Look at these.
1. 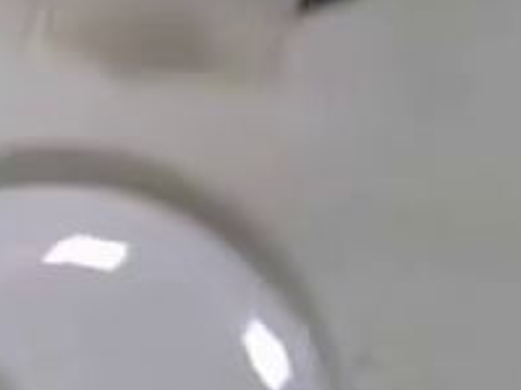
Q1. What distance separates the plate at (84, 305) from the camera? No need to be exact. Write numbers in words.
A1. Forty-four centimetres.

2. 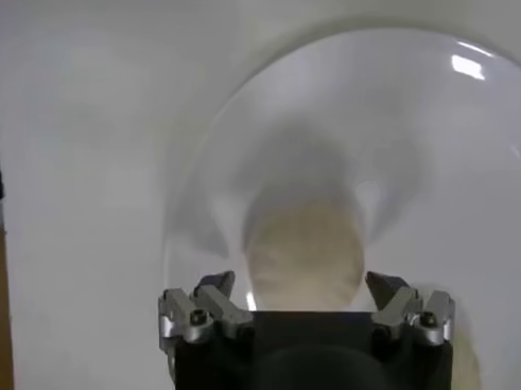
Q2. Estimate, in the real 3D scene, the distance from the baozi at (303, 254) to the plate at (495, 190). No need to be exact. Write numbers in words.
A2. Fifteen centimetres.

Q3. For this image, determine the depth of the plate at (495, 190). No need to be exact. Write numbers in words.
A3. Twenty-four centimetres.

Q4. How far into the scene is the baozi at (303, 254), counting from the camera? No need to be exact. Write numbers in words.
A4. Twenty-four centimetres.

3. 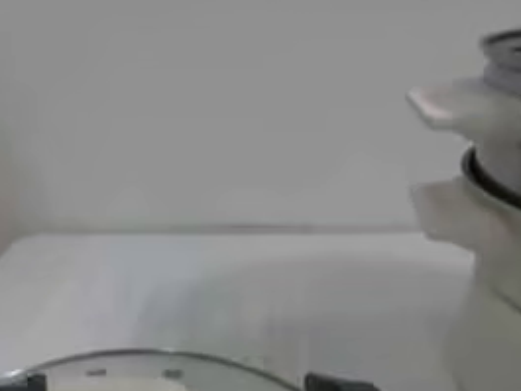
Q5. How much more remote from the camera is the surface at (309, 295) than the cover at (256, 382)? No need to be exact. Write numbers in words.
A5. Fourteen centimetres.

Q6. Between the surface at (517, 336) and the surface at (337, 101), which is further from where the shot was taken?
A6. The surface at (337, 101).

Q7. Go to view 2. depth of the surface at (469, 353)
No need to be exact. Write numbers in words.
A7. Twenty-four centimetres.

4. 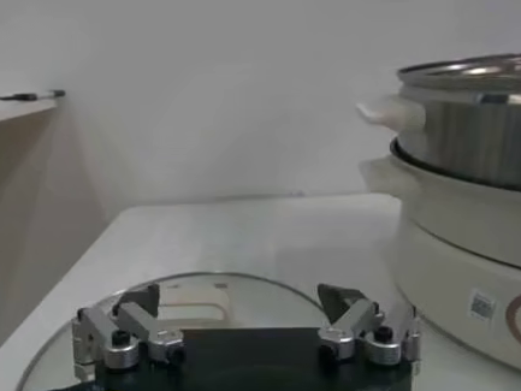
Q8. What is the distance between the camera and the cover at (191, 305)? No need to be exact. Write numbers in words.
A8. Thirty-one centimetres.

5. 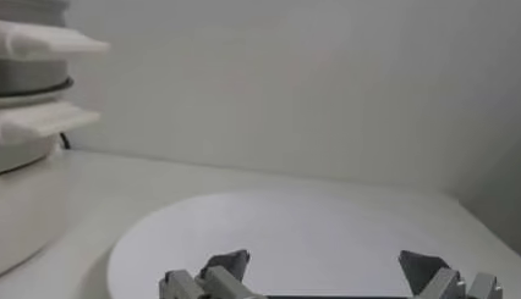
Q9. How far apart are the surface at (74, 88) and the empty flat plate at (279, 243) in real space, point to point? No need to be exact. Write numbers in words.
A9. Forty-three centimetres.

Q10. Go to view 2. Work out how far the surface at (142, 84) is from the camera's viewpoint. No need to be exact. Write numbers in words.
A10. Twenty-six centimetres.

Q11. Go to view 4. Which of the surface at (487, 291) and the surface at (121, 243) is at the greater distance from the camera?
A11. The surface at (121, 243).

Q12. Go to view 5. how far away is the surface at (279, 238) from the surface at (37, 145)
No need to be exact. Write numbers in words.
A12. Twenty-five centimetres.

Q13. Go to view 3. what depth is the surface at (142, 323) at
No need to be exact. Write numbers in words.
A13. Fifty-two centimetres.

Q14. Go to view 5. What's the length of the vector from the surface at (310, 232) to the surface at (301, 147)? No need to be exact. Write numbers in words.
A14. Twenty-three centimetres.

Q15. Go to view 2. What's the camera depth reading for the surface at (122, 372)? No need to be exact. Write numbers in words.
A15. Twenty-five centimetres.

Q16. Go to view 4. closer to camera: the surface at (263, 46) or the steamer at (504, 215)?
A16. The steamer at (504, 215).

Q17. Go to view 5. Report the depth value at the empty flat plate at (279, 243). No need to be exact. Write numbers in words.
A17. Forty-three centimetres.

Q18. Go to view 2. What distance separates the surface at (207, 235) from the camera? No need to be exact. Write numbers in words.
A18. Twenty-four centimetres.

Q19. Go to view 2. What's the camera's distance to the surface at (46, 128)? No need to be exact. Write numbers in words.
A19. Twenty-six centimetres.

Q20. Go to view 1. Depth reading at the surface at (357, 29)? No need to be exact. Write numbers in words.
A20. Fifty-one centimetres.

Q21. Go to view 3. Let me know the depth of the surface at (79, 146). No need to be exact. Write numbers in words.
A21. Sixty-nine centimetres.

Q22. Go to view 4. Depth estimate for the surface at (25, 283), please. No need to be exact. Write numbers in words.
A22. Seventy-nine centimetres.

